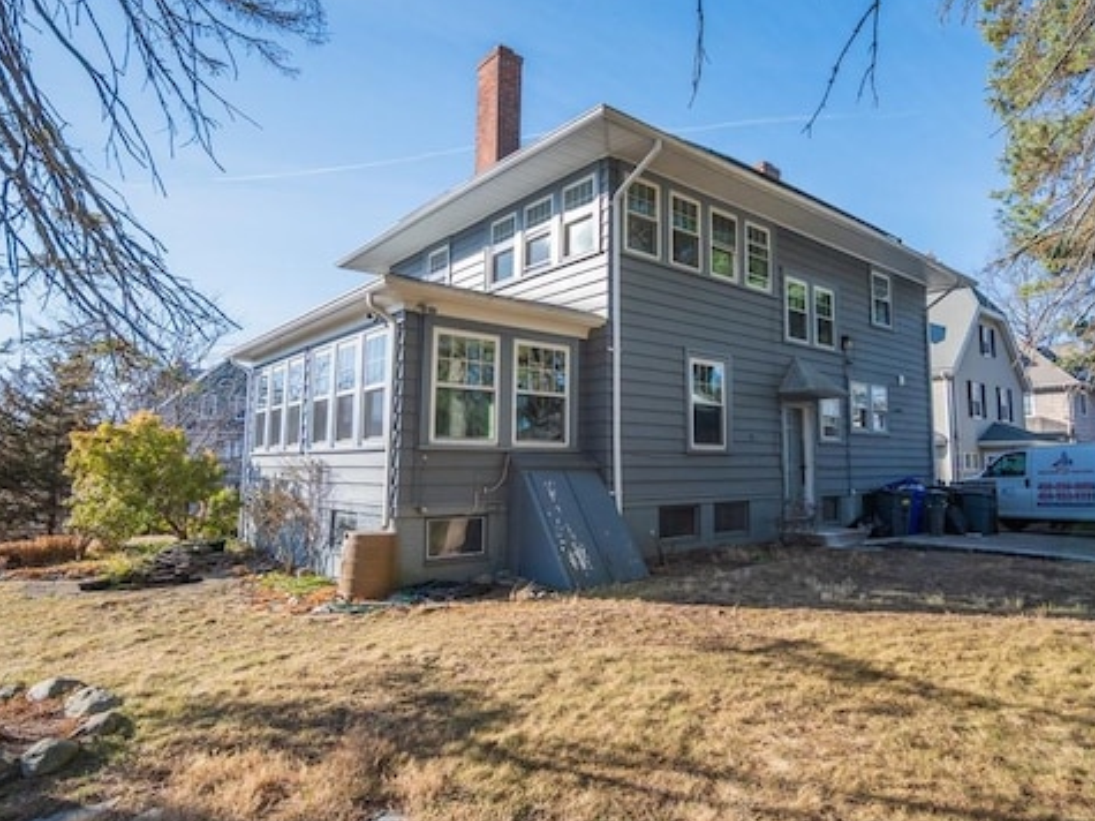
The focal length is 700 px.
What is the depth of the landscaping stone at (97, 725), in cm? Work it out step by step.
Opposite edges: (76, 729), (126, 718)
Real size ≈ 27.2 cm
Size in pixels = sqrt((126 - 76)^2 + (729 - 718)^2) = 51 px
Distance = focal length * real size / size in pixels = 700 * 27.2 / 51 = 373.3 cm
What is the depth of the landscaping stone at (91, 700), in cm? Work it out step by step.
Opposite edges: (63, 710), (116, 695)
Real size ≈ 32.4 cm
Size in pixels = sqrt((116 - 63)^2 + (710 - 695)^2) = 55 px
Distance = focal length * real size / size in pixels = 700 * 32.4 / 55 = 412.4 cm
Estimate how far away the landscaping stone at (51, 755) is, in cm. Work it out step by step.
Opposite edges: (20, 764), (82, 748)
Real size ≈ 30.8 cm
Size in pixels = sqrt((82 - 20)^2 + (764 - 748)^2) = 64 px
Distance = focal length * real size / size in pixels = 700 * 30.8 / 64 = 336.9 cm
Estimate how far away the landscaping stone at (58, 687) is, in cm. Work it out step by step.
Opposite edges: (25, 695), (81, 681)
Real size ≈ 37.0 cm
Size in pixels = sqrt((81 - 25)^2 + (695 - 681)^2) = 58 px
Distance = focal length * real size / size in pixels = 700 * 37.0 / 58 = 446.6 cm
